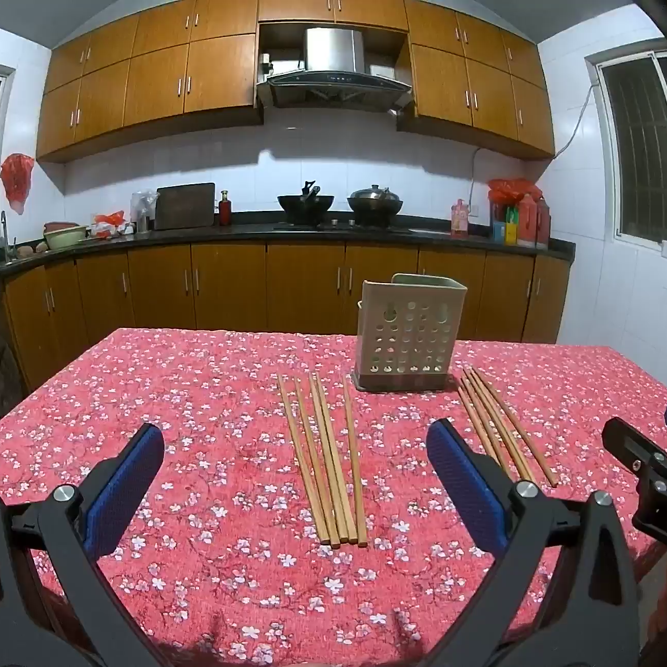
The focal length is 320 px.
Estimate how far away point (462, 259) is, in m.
1.476
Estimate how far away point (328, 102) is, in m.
1.577
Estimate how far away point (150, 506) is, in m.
0.216
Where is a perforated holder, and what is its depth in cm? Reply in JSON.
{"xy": [409, 316], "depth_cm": 36.5}
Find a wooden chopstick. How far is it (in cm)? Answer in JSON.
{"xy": [323, 535], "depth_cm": 19.9}
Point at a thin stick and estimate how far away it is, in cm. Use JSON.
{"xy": [349, 415], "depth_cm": 34.1}
